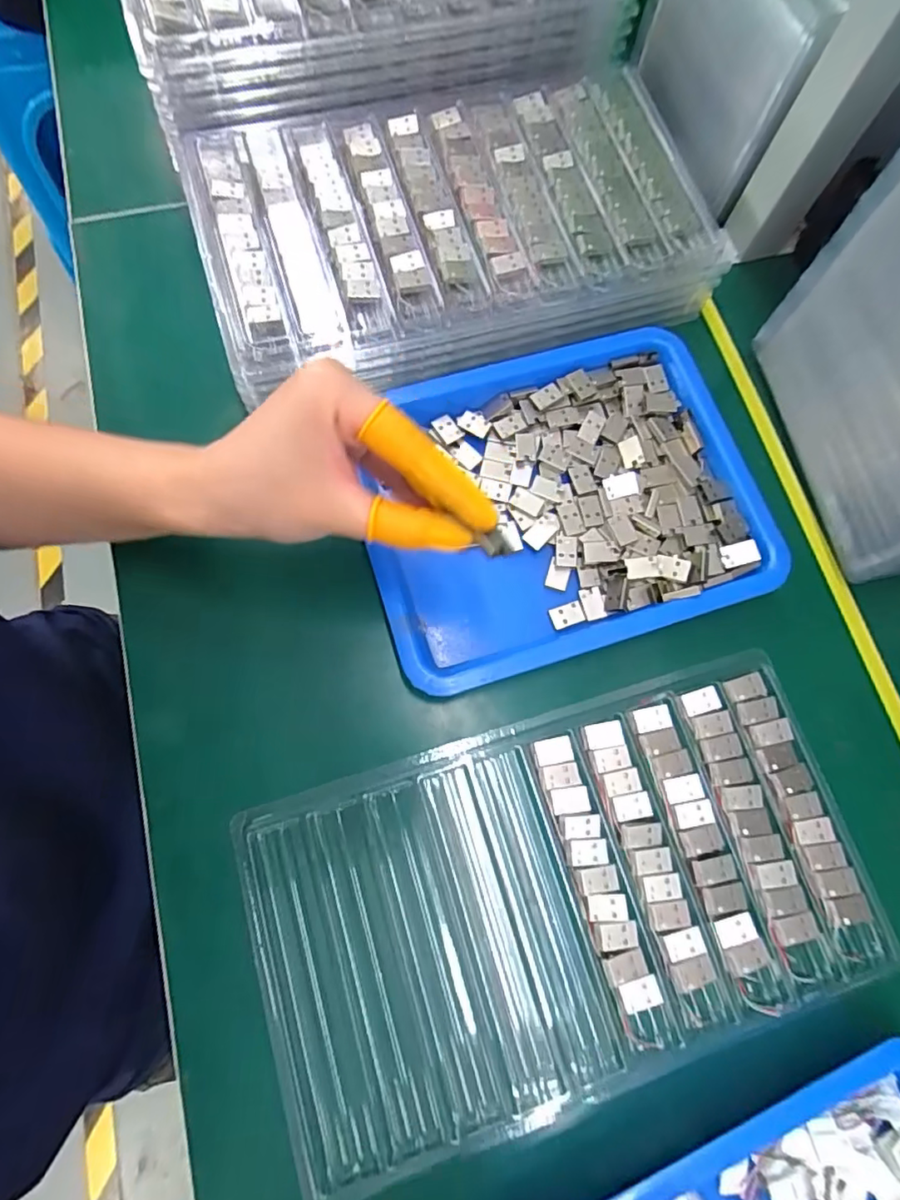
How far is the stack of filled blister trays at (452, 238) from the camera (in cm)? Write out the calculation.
Edges: (207, 284), (708, 210)
Real size ≈ 31.2 cm
Apparent size = √((708 − 207)² + (284 − 210)²) = 506 px
Focal length ≈ 560 px
Depth = focal length × real size / apparent size = 560 × 31.2 / 506 = 34.5 cm
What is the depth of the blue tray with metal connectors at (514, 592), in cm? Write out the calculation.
Edges: (369, 563), (737, 446)
Real size ≈ 21.5 cm
Apparent size = √((737 − 369)² + (563 − 446)²) = 386 px
Depth = focal length × real size / apparent size = 560 × 21.5 / 386 = 31.2 cm
